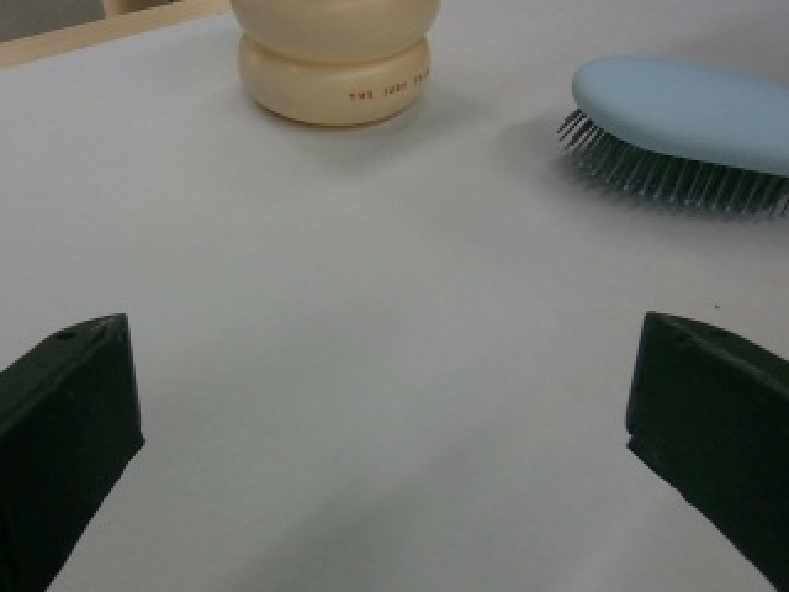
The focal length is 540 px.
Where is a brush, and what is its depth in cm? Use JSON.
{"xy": [703, 139], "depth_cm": 21.1}
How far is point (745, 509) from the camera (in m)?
0.06
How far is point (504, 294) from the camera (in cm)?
20.0
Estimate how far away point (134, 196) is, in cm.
23.4
